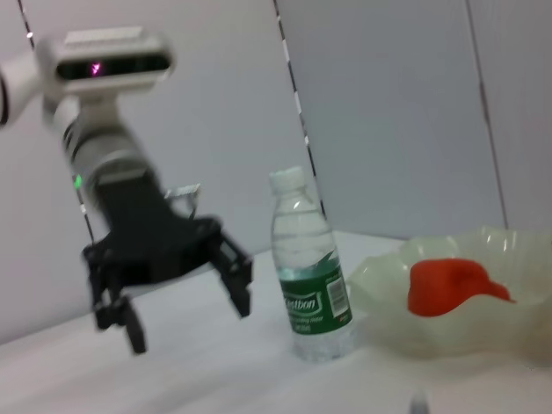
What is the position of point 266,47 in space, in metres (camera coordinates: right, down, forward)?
(-0.016, -0.282, 0.946)

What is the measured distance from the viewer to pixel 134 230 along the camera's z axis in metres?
0.386

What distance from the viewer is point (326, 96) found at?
895 millimetres

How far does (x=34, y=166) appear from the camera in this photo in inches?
31.92

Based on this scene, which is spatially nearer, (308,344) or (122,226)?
(122,226)

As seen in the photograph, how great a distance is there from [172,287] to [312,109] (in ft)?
1.278

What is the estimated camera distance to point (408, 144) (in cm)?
75.5

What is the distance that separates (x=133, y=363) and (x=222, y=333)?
4.00 inches

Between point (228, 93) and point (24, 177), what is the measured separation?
13.86 inches

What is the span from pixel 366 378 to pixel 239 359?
0.146 metres

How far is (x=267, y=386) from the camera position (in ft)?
1.518

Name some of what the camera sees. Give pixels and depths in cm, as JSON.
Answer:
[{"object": "fruit plate", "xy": [381, 277], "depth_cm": 55.0}, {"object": "orange", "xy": [452, 286], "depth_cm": 45.7}, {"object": "bottle", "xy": [310, 277], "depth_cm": 46.4}]

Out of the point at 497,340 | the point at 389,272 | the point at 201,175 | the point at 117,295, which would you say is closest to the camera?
the point at 117,295

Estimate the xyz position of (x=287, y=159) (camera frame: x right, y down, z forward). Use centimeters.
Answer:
(2.2, -8.7, 97.7)

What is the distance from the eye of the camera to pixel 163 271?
1.239 feet

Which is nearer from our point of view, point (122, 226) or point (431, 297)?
point (122, 226)

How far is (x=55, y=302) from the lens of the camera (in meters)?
0.833

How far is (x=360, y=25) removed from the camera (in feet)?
2.520
